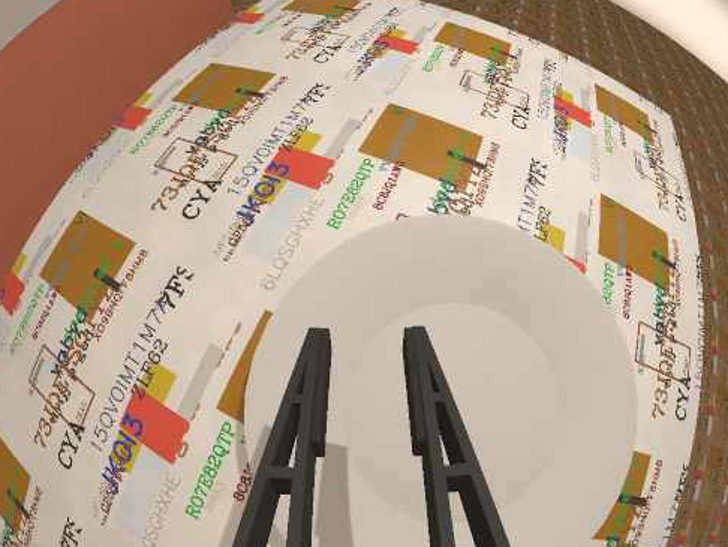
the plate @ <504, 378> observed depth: 17.3 centimetres
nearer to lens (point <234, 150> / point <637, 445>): Point <637, 445>
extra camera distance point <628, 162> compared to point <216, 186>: 3.3 centimetres
